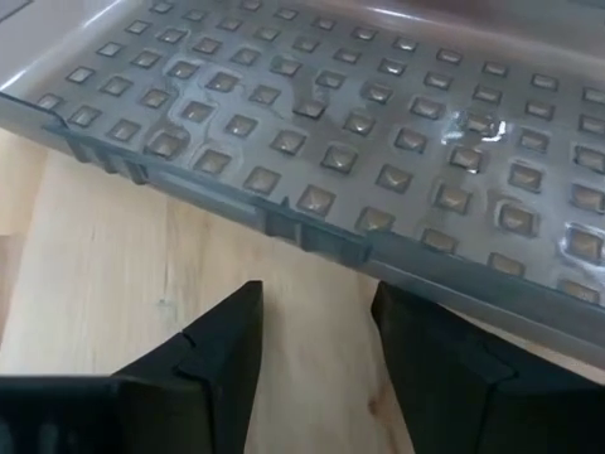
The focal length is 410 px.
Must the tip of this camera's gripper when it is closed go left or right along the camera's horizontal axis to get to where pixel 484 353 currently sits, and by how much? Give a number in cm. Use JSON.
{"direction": "right", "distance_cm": 2.4}

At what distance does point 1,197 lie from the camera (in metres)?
0.130

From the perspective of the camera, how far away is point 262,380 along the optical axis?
102mm

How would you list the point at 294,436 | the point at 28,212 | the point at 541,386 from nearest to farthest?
the point at 541,386 → the point at 294,436 → the point at 28,212

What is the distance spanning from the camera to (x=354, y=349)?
0.107 m

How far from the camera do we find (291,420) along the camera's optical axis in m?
0.098

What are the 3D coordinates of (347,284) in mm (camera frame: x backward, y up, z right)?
(-116, -16, 13)

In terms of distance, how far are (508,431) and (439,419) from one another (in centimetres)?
2.1

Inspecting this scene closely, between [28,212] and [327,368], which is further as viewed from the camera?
[28,212]

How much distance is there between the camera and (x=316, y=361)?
0.105 meters

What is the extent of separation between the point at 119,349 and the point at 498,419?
90mm

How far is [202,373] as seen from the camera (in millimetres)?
59

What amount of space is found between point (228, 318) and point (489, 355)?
0.155ft

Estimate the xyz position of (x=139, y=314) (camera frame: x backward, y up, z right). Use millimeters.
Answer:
(-111, -24, -45)

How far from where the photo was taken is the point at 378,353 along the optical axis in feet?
0.350

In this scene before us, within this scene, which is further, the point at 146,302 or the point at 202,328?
the point at 146,302

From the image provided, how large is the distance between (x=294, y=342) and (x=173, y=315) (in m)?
0.034

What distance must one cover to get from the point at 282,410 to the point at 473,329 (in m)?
0.050

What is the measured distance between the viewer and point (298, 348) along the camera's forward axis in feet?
0.350

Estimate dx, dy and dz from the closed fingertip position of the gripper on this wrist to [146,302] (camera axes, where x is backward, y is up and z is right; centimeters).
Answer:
(-0.3, -0.1, -5.0)

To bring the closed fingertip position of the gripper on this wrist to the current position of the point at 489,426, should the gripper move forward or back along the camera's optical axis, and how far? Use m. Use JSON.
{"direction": "back", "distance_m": 0.050}

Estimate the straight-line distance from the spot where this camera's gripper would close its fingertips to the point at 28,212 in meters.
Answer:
0.099

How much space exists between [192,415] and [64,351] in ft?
0.249

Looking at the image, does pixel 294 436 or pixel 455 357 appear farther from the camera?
pixel 294 436

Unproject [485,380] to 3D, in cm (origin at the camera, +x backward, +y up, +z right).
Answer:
(-6.0, -2.3, 2.7)

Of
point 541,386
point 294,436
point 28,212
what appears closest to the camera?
point 541,386

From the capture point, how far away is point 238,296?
3.64 inches
